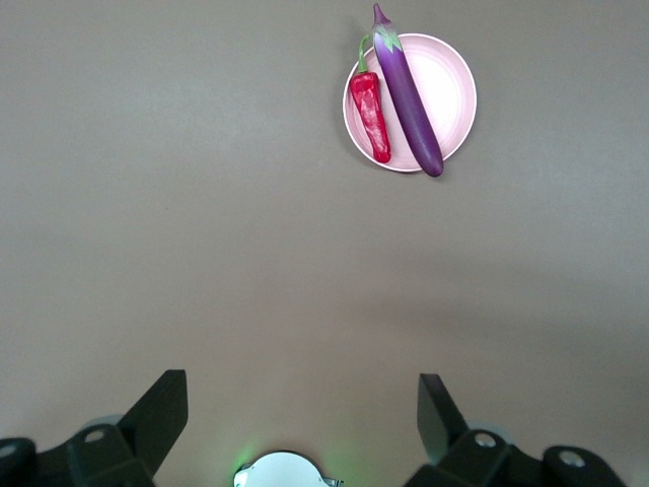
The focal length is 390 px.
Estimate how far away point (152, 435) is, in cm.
12.2
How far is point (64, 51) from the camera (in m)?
0.618
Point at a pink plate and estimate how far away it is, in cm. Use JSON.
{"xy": [440, 71], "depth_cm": 59.4}
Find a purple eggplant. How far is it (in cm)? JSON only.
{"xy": [411, 112], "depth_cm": 55.7}
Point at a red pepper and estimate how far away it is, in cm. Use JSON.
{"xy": [363, 83], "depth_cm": 57.5}
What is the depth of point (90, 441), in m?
0.102
